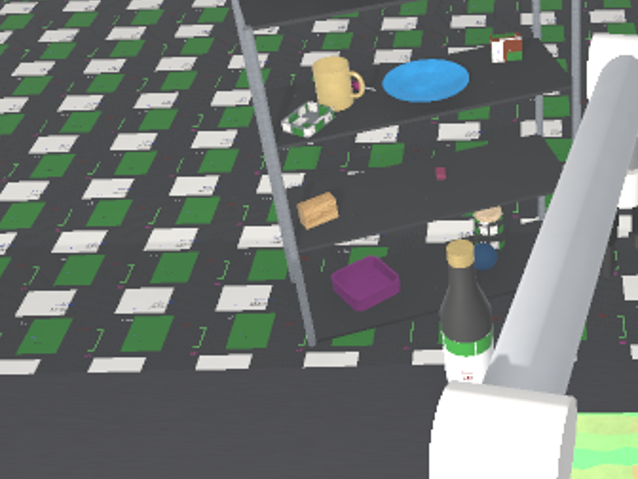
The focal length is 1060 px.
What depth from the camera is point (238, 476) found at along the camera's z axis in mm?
1262

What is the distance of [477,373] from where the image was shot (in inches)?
48.71

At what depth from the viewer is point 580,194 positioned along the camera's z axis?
85.5 cm

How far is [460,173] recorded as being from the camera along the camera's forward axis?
2.692 m

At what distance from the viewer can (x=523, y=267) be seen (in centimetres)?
280.7

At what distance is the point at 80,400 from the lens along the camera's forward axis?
1408 millimetres

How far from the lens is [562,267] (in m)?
0.776
